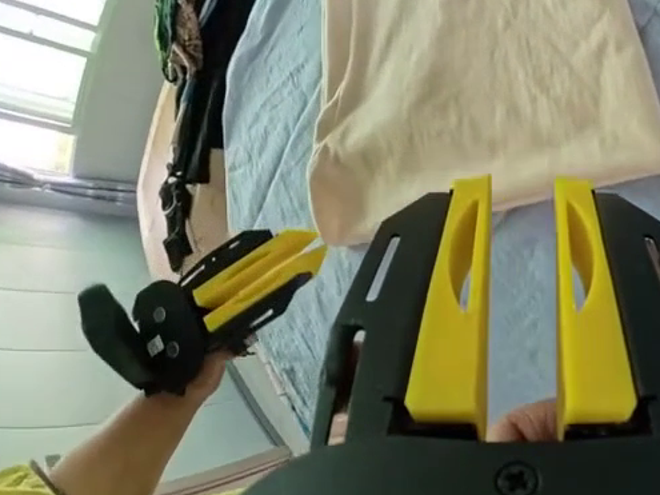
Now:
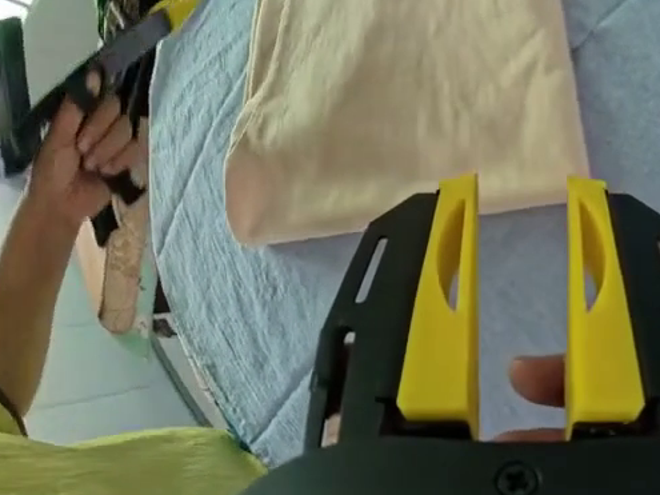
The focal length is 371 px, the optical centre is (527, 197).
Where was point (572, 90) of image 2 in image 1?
[644, 65]
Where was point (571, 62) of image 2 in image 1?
[640, 39]
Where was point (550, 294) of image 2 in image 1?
hidden
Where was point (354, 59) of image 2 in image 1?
[427, 60]
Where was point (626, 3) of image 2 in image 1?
out of view
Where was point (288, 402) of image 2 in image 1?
hidden
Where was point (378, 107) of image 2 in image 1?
[455, 102]
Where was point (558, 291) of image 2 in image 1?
hidden
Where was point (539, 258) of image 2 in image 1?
hidden
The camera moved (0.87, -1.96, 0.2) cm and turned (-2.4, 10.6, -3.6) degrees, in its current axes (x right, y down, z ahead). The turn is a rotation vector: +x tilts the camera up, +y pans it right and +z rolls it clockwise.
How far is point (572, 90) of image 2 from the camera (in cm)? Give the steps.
In image 1: (644, 65)
Lens distortion: too large to triangulate
Depth by eye ≈ 19.6 cm
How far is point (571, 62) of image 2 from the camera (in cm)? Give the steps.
In image 1: (640, 39)
Lens distortion: too large to triangulate
Depth by eye ≈ 20.6 cm
